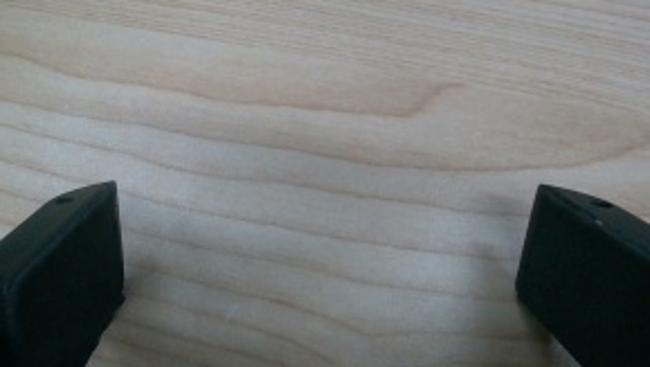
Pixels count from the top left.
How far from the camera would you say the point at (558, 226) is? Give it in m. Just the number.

0.084

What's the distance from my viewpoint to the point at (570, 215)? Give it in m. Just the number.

0.081

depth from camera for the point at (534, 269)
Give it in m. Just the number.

0.091

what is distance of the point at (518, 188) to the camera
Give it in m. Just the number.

0.116

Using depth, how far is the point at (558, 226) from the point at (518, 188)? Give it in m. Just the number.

0.034

